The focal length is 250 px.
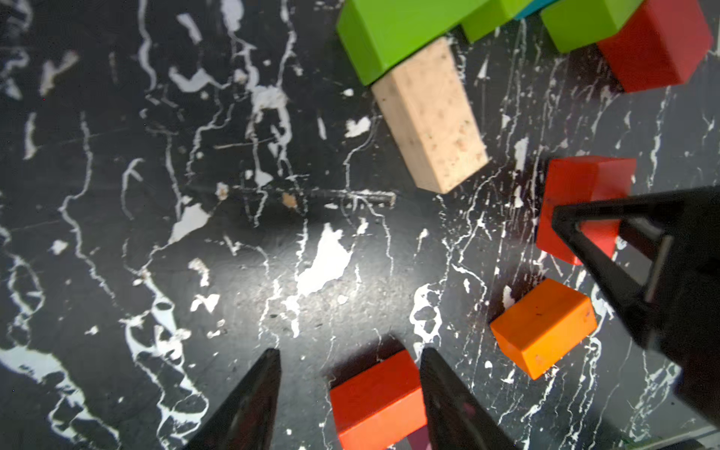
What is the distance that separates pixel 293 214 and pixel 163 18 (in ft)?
0.316

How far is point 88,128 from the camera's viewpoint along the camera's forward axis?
10.9 cm

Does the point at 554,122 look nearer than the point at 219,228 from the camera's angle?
No

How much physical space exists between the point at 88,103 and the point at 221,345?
0.411 feet

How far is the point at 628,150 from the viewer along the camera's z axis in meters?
0.187

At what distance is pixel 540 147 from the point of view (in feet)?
0.549

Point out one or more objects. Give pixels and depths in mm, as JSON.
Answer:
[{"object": "building blocks", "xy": [428, 116], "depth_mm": 114}]

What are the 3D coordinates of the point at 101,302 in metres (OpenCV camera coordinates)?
(-0.124, 0.038, 0.124)

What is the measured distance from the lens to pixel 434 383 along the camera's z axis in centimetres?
8.2

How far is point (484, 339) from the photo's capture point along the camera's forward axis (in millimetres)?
193

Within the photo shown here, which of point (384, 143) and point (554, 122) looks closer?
point (384, 143)

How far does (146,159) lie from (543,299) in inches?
10.05

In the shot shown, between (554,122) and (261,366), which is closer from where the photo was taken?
(261,366)

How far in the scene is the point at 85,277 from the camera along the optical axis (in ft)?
0.395

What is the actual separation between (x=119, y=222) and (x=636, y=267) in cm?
37.3

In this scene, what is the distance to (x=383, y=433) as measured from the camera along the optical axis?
148 millimetres

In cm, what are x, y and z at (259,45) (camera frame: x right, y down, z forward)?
(-4.3, -7.6, 11.7)

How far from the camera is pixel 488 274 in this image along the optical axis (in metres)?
0.180
